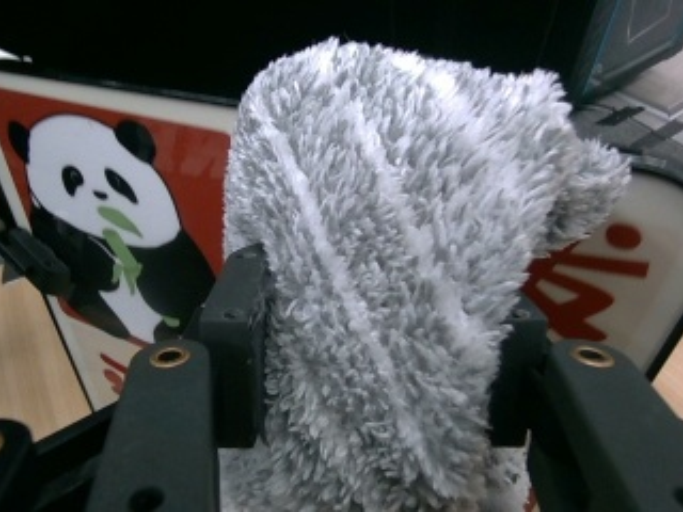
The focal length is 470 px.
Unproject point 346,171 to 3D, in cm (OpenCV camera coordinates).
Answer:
(0.1, -1.6, 8.7)

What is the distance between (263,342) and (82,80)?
5.99 inches

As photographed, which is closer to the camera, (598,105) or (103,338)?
(103,338)

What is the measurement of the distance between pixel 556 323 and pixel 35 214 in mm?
246

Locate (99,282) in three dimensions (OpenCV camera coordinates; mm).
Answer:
(-131, 14, 243)

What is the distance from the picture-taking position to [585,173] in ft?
0.29

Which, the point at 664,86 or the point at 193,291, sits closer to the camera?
the point at 193,291

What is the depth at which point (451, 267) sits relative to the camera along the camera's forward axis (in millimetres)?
80

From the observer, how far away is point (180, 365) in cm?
6.7

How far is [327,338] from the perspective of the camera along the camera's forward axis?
84 millimetres

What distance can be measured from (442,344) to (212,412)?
0.129ft

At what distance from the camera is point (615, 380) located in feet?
0.22

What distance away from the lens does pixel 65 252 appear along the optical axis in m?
0.24

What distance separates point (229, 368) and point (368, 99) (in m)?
0.06

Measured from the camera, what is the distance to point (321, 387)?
86mm

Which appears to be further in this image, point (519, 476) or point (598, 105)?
point (598, 105)

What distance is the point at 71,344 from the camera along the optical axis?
0.29 m

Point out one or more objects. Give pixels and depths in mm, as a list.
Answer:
- grey cloth (398, 280): 82 mm
